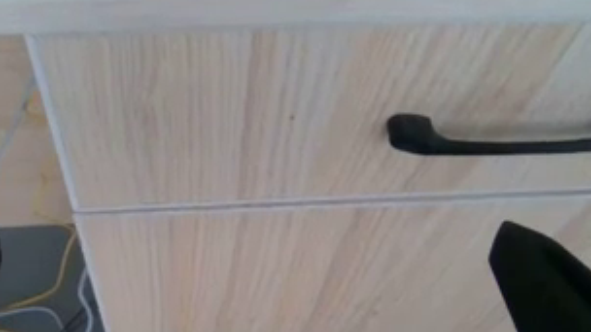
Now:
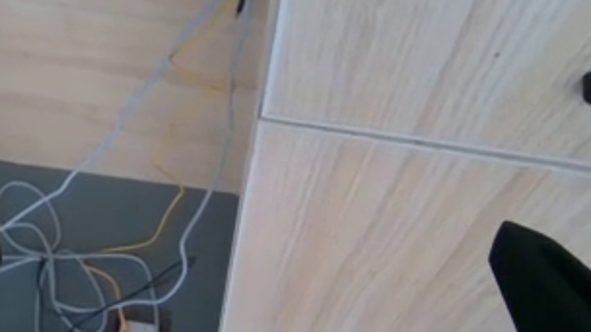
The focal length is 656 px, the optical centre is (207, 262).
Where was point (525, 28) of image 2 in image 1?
[311, 90]
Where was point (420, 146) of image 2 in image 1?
[250, 207]
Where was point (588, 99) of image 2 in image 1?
[395, 145]
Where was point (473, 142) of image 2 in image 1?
[301, 195]
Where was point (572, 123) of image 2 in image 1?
[391, 163]
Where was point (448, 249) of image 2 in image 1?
[316, 286]
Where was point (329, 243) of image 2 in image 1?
[196, 302]
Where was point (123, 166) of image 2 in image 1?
[11, 215]
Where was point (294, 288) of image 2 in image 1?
out of view
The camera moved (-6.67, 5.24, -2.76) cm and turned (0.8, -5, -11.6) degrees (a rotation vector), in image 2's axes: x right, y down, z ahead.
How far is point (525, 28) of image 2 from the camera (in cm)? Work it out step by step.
Same point in image 1: (311, 90)
Lens distortion: small
With the camera's turn undone = (311, 90) rotated by (-0.8, 5, 11.6) degrees = (402, 127)
Parallax in x = 402 − 525 = -123 px
Pixels from centre = 402 − 207 = 195 px
Depth = (focal length × move right − pixels from centre × move ahead) ÷ parallax = (656 × (-6.67) − 195 × (-2.76)) ÷ (-123) = (-4375.52 − (-538.2)) ÷ (-123) = -3837.32 ÷ (-123) = 31.2 cm
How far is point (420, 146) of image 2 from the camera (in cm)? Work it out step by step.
Same point in image 1: (250, 207)
Lens distortion: small
With the camera's turn undone = (250, 207) rotated by (-0.8, 5, 11.6) degrees = (317, 231)
Parallax in x = 317 − 420 = -103 px
Pixels from centre = 317 − 207 = 110 px
Depth = (focal length × move right − pixels from centre × move ahead) ÷ parallax = (656 × (-6.67) − 110 × (-2.76)) ÷ (-103) = (-4375.52 − (-303.6)) ÷ (-103) = -4071.92 ÷ (-103) = 39.5 cm
